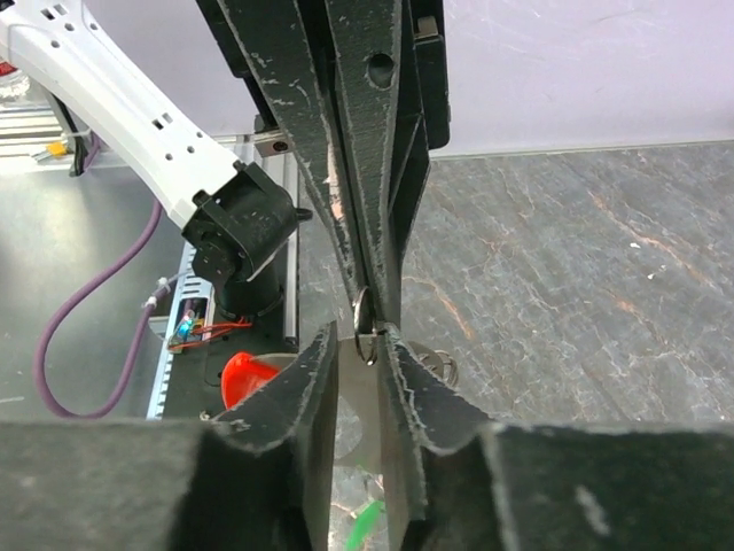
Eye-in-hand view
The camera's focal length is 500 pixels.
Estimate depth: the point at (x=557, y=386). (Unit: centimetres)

44.5

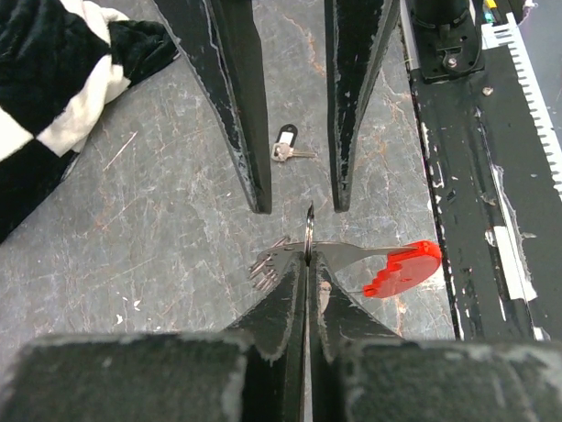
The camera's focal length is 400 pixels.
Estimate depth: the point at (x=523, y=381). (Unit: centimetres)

3.0

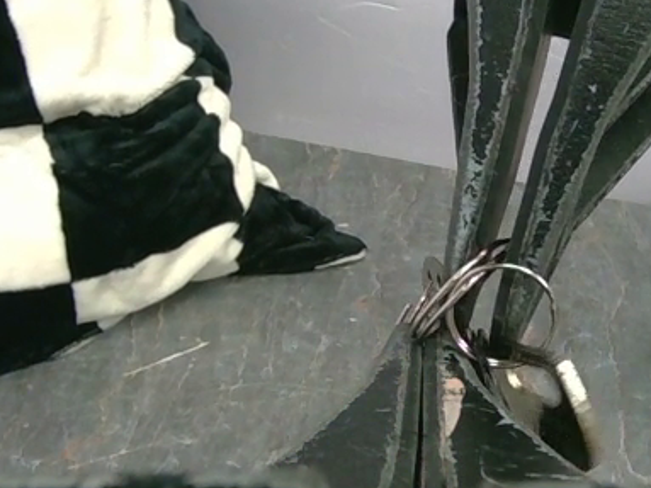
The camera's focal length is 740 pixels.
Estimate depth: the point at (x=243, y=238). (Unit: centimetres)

66.8

